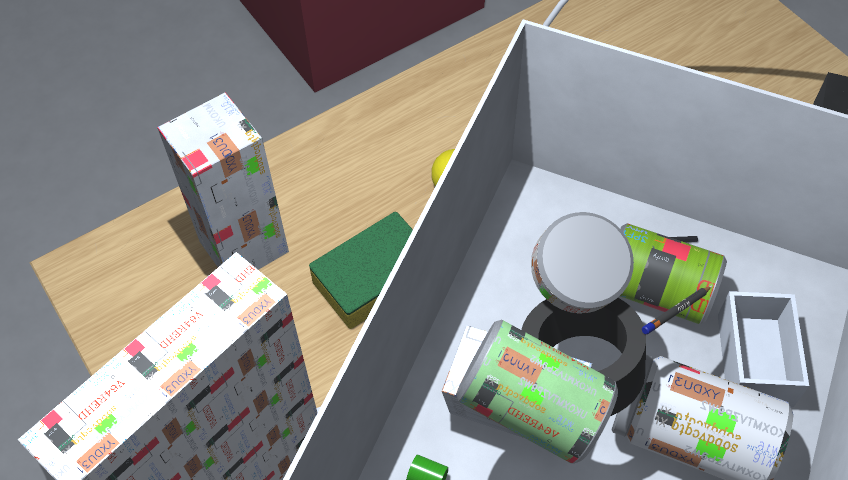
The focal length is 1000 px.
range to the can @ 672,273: 0.990 meters
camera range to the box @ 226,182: 0.943 meters
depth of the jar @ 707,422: 0.891 meters
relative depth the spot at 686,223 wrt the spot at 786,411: 0.210 meters
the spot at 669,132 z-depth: 1.014 meters
